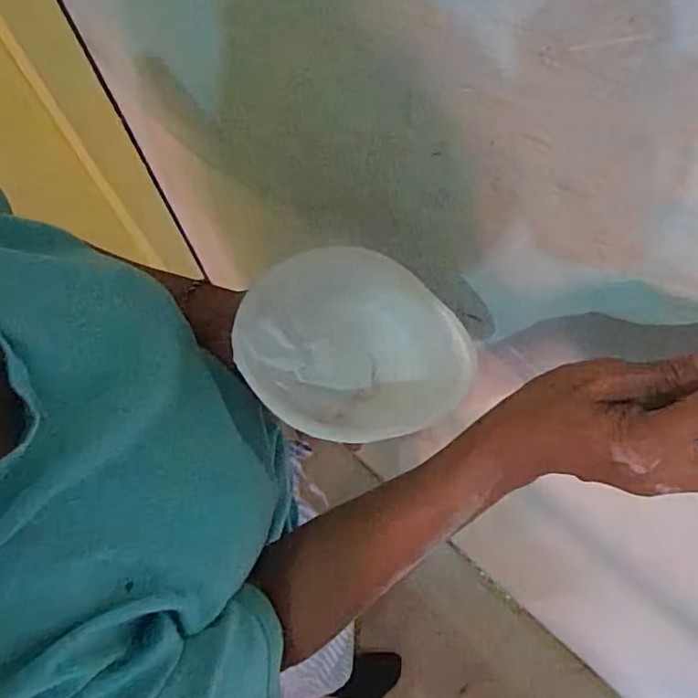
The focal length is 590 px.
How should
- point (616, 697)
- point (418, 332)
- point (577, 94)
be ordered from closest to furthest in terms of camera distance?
point (577, 94), point (418, 332), point (616, 697)

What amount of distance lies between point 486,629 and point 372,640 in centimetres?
24.8

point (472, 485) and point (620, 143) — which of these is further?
point (472, 485)

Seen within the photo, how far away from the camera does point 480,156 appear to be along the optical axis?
1.077 feet

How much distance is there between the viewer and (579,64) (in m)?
0.243

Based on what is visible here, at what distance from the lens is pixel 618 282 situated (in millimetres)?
313

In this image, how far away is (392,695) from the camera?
4.085 feet

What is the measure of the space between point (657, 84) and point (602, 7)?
3.6 cm

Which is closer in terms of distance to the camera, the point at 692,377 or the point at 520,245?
the point at 692,377

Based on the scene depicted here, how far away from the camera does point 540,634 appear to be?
1176 millimetres

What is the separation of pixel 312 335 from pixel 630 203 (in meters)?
0.213

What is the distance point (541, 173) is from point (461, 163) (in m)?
0.057

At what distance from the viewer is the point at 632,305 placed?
1.046 feet

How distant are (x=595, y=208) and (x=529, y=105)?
60 mm

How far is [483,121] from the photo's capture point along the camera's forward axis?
307 mm

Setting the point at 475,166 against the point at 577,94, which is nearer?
the point at 577,94

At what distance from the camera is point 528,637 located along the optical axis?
1182mm

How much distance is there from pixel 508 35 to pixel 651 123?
74 mm

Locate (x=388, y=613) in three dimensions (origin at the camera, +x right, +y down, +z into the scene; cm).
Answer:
(8.8, 58.7, 130.1)

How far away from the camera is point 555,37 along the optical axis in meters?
0.243

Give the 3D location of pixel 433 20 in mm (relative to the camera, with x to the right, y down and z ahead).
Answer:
(41, -159, 284)

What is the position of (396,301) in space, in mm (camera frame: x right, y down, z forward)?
(35, -34, 428)

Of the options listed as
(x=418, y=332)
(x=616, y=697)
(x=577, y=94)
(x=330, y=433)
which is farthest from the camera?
(x=616, y=697)
